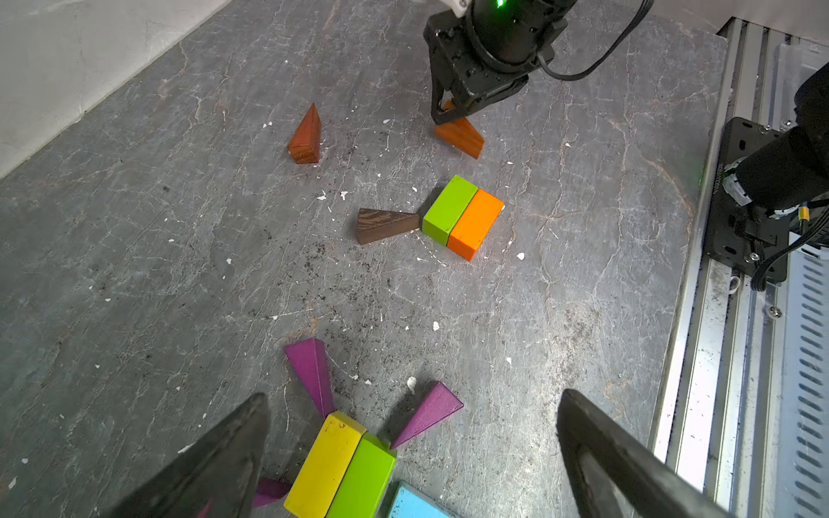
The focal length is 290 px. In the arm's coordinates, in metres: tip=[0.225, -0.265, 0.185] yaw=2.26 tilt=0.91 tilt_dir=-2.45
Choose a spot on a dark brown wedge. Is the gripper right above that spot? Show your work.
Dark brown wedge: at (385, 225)
Going straight down, the gripper lands at: (415, 400)
Gap right in the picture ~ -0.029 m
Gap up in the picture ~ 0.144 m
Picture right, in the arm's axes = (cos(yaw), sin(yaw)) = (cos(2.26), sin(2.26)) = (-0.636, 0.772)
Picture up, in the arm's axes = (-sin(yaw), cos(yaw)) = (-0.772, -0.636)
Move = gap right * picture right + gap up * picture up = -0.029 * (-0.636, 0.772) + 0.144 * (-0.772, -0.636) = (-0.093, -0.114) m
New position = tip + move = (0.225, -0.265) + (-0.093, -0.114) = (0.132, -0.379) m
Distance to move = sqrt((-0.093)**2 + (-0.114)**2) = 0.147 m
Lined up (within 0.02 m)? 0.147 >= 0.02, so no
